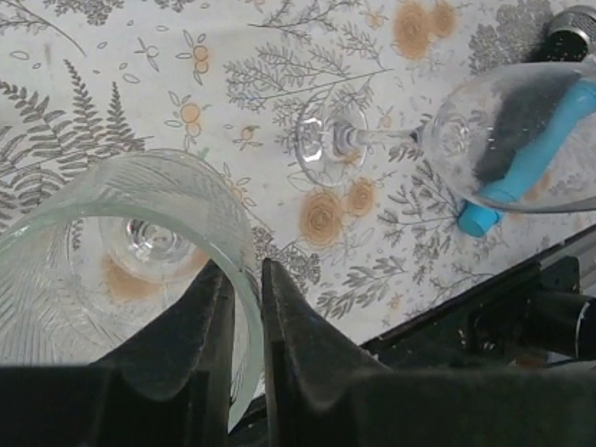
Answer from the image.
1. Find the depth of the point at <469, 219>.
approximately 49.8 cm
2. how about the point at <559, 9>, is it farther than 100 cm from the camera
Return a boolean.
false
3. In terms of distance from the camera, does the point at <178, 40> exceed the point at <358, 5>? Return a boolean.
false
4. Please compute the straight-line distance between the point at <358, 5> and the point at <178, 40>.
approximately 15.4 cm
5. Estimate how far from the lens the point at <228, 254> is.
approximately 12.9 cm
